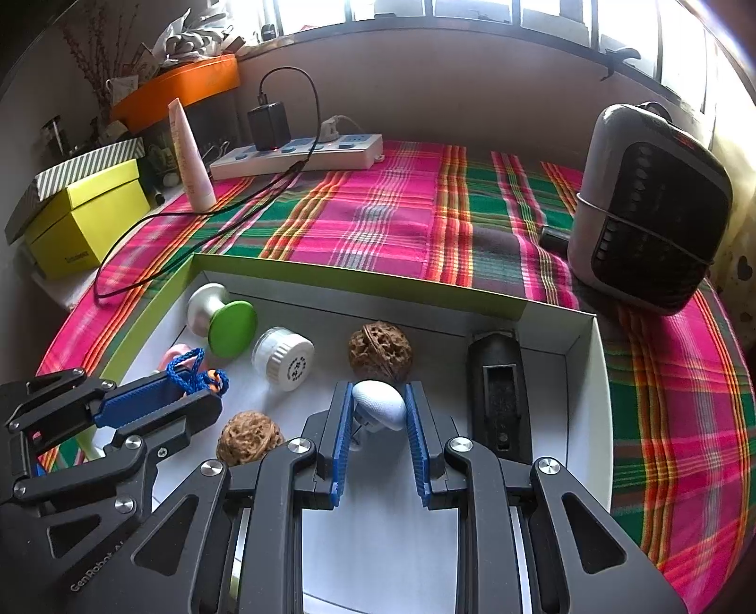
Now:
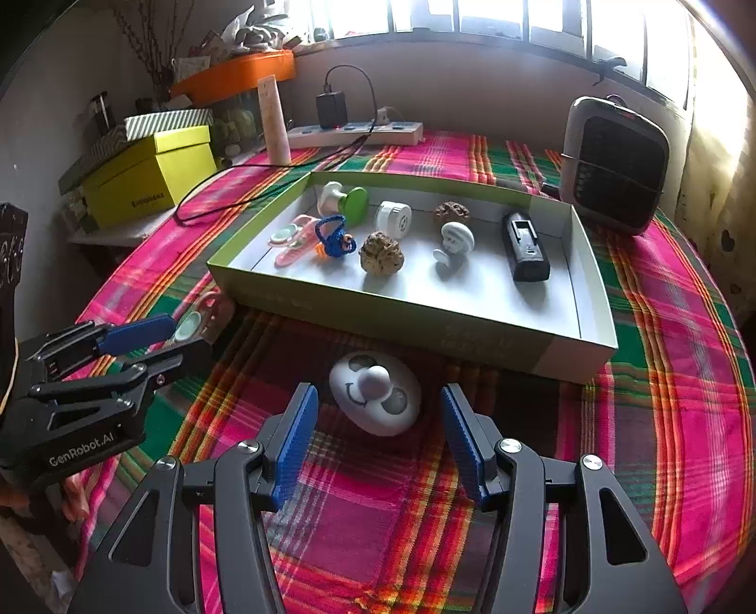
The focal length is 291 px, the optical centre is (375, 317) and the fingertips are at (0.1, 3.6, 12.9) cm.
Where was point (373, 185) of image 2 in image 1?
[271, 277]
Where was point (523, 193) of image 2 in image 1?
[511, 281]
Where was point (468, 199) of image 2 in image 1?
[416, 304]
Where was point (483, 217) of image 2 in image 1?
[441, 328]
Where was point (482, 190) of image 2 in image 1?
[440, 288]
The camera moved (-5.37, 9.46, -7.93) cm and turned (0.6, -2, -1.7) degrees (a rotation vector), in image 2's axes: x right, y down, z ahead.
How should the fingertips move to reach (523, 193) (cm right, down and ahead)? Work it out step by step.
In image 1: (511, 281)
Lens distortion: too large to triangulate
Estimated depth ≈ 19.9 cm
Right of the camera ≈ 12.0 cm
Down from the camera ≈ -10.0 cm
From the fingertips = (right, down, depth) - fingertips = (12.0, -10.0, 19.9) - (0.1, 3.6, 12.9) = (11.9, -13.6, 7.0) cm
Between the fingers? no
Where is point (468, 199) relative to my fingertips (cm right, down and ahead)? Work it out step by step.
In image 1: (416, 304)
Lens distortion: too large to triangulate
Estimated depth ≈ 22.1 cm
Right of the camera ≈ 7.8 cm
Down from the camera ≈ -9.9 cm
From the fingertips = (right, down, depth) - fingertips = (7.8, -9.9, 22.1) - (0.1, 3.6, 12.9) = (7.7, -13.5, 9.2) cm
Between the fingers? no
